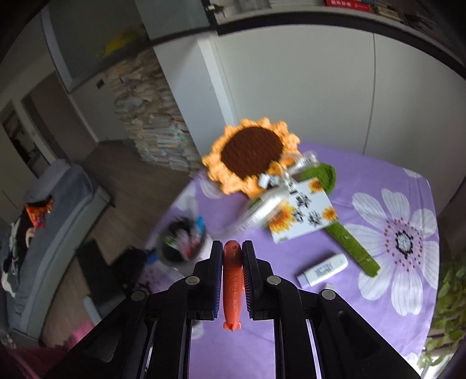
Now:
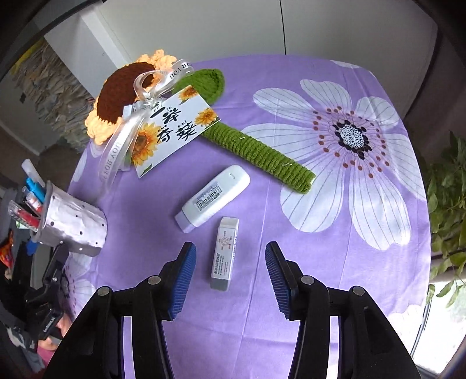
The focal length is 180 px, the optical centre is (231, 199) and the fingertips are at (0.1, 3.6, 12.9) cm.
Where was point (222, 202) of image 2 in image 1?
[330, 275]
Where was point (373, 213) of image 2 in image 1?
[403, 293]
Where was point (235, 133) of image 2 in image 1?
[345, 232]
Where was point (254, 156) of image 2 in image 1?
[354, 251]
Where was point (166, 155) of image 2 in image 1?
[299, 233]
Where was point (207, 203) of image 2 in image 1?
[322, 274]
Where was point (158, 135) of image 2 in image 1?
[293, 214]
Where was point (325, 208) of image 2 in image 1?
[379, 287]
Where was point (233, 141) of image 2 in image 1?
[344, 238]
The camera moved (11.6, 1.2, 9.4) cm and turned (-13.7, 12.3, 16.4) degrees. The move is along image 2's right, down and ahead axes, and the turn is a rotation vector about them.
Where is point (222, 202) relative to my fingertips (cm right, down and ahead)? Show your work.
Same point in image 1: (330, 275)
Lens distortion: too large to triangulate
Depth: about 15.6 cm
Right of the camera = (x - centre x) * depth / focal length = (222 - 231) * 15.6 / 180 = -0.8 cm
Down from the camera = (y - centre y) * depth / focal length = (202 - 199) * 15.6 / 180 = 0.3 cm
From the fingertips = (right, down, depth) - fingertips = (-0.8, 0.3, 15.6) - (0.1, 3.6, 12.9) = (-0.9, -3.3, 2.7) cm
Between the fingers? no
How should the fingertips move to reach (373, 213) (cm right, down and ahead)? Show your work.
Same point in image 1: (403, 293)
Lens distortion: too large to triangulate
Depth: about 13.4 cm
Right of the camera: about 13.7 cm
Down from the camera: about 1.4 cm
From the fingertips = (right, down, depth) - fingertips = (13.7, 1.4, 13.4) - (0.1, 3.6, 12.9) = (13.6, -2.2, 0.5) cm
Between the fingers? no
